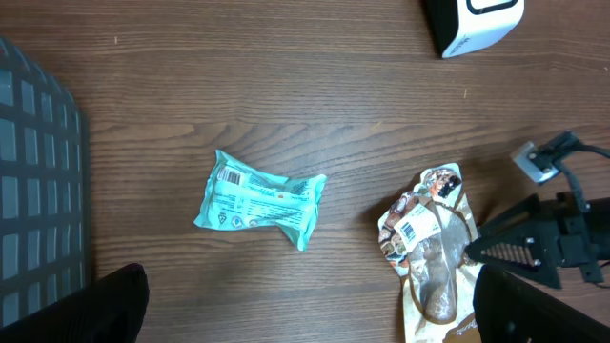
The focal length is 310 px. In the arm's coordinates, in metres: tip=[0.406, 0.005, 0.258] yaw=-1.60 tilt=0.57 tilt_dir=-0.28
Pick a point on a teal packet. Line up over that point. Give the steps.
Teal packet: at (253, 198)
Spot straight below the gripper: (269, 225)
Gap right in the image ~ -0.018 m
Gap up in the image ~ 0.028 m
Image right, in the arm's axes = (cos(yaw), sin(yaw)) = (cos(-1.60), sin(-1.60)) = (-0.029, -1.000)
Image up, in the arm's axes = (-sin(yaw), cos(yaw)) = (1.000, -0.029)
Move = gap right * image right + gap up * image up = -0.018 * (-0.029, -1.000) + 0.028 * (1.000, -0.029) = (0.029, 0.017) m
New position = tip + move = (0.406, 0.005) + (0.029, 0.017) = (0.435, 0.022) m
Length of the move = sqrt(0.029**2 + 0.017**2) = 0.034 m
Lined up to begin with (within 0.02 m)? 0.034 >= 0.02, so no
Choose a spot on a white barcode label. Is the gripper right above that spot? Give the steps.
White barcode label: at (230, 174)
Spot straight below the gripper: (269, 225)
Gap right in the image ~ -0.043 m
Gap up in the image ~ 0.053 m
Image right, in the arm's axes = (cos(yaw), sin(yaw)) = (cos(-1.60), sin(-1.60)) = (-0.029, -1.000)
Image up, in the arm's axes = (-sin(yaw), cos(yaw)) = (1.000, -0.029)
Move = gap right * image right + gap up * image up = -0.043 * (-0.029, -1.000) + 0.053 * (1.000, -0.029) = (0.054, 0.041) m
New position = tip + move = (0.406, 0.005) + (0.054, 0.041) = (0.460, 0.046) m
Length of the move = sqrt(0.054**2 + 0.041**2) = 0.068 m
Lined up (within 0.02 m)? 0.068 >= 0.02, so no
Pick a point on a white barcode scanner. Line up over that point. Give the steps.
White barcode scanner: at (471, 23)
Spot straight below the gripper: (269, 225)
Gap right in the image ~ 0.219 m
Gap up in the image ~ 0.230 m
Image right, in the arm's axes = (cos(yaw), sin(yaw)) = (cos(-1.60), sin(-1.60)) = (-0.029, -1.000)
Image up, in the arm's axes = (-sin(yaw), cos(yaw)) = (1.000, -0.029)
Move = gap right * image right + gap up * image up = 0.219 * (-0.029, -1.000) + 0.230 * (1.000, -0.029) = (0.224, -0.226) m
New position = tip + move = (0.406, 0.005) + (0.224, -0.226) = (0.630, -0.221) m
Length of the move = sqrt(0.224**2 + (-0.226)**2) = 0.318 m
Lined up to begin with (within 0.02 m)? 0.318 >= 0.02, so no
